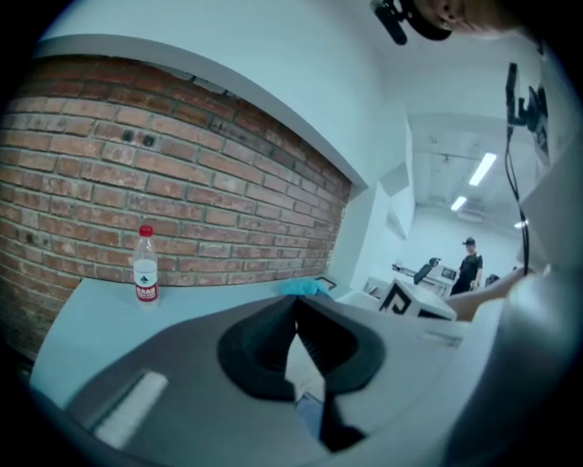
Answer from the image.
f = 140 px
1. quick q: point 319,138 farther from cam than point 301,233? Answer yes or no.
No.
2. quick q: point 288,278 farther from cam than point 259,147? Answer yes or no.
Yes.
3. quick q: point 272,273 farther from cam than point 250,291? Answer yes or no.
Yes.
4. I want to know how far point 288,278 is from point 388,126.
The distance from point 288,278 to point 388,126 is 122.8 centimeters.
